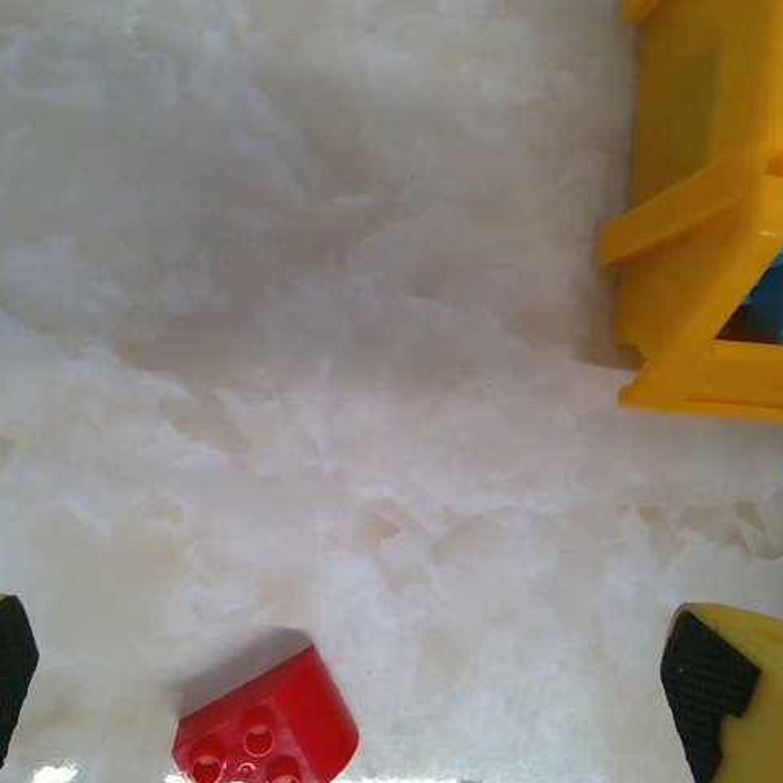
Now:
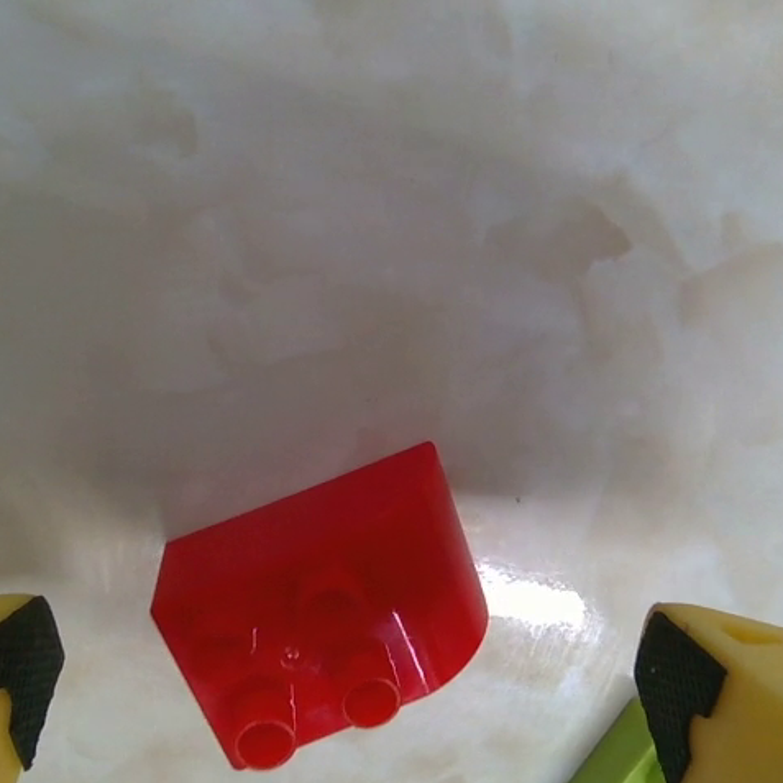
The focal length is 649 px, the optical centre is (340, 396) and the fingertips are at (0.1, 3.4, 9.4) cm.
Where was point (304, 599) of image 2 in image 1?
[248, 735]
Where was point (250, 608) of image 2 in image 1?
[222, 741]
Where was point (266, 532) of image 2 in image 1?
[230, 704]
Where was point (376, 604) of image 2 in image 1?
[287, 734]
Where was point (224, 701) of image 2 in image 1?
out of view
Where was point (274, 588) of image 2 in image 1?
[233, 731]
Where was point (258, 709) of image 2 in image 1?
out of view
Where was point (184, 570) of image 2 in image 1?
[189, 730]
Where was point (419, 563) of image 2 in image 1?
[307, 710]
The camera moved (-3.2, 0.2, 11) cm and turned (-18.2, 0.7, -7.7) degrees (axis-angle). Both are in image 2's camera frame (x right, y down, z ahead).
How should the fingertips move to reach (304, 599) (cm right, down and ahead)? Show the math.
Match in image 1: (248, 735)
Lens distortion: small
Corrected for the turn = (248, 735) rotated by (18.2, -0.7, 7.7) degrees = (222, 490)
Disparity in y = 490 − 599 = -109 px
Pixels from centre = 490 − 396 = 94 px
Depth = (focal length × move down − pixels from centre × move ahead) / disparity = (649 × 0.2 − 94 × 11) / (-109) = (129.8 − 1034) / (-109) = -904.2 / (-109) = 8.3 cm
Right of the camera = (x − centre x) × depth / focal length = (304 − 340) × 8.3 / 649 = -0.5 cm
Down from the camera = (y − centre y) × depth / focal length = (599 − 396) × 8.3 / 649 = 2.6 cm
Offset = (right, down, depth) − fingertips = (-0.5, 2.6, 8.3) − (0.1, 3.4, 9.4) = (-0.6, -0.8, -1.1) cm
Between the fingers? maybe
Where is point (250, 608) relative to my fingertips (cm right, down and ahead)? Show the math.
Match in image 1: (222, 741)
Lens distortion: small
Corrected for the turn = (222, 741) rotated by (18.2, -0.7, 7.7) degrees = (198, 492)
Disparity in y = 492 − 608 = -116 px
Pixels from centre = 492 − 396 = 96 px
Depth = (focal length × move down − pixels from centre × move ahead) / disparity = (649 × 0.2 − 96 × 11) / (-116) = (129.8 − 1056) / (-116) = -926.2 / (-116) = 8.0 cm
Right of the camera = (x − centre x) × depth / focal length = (250 − 340) × 8.0 / 649 = -1.1 cm
Down from the camera = (y − centre y) × depth / focal length = (608 − 396) × 8.0 / 649 = 2.6 cm
Offset = (right, down, depth) − fingertips = (-1.1, 2.6, 8.0) − (0.1, 3.4, 9.4) = (-1.2, -0.8, -1.4) cm
Between the fingers? maybe
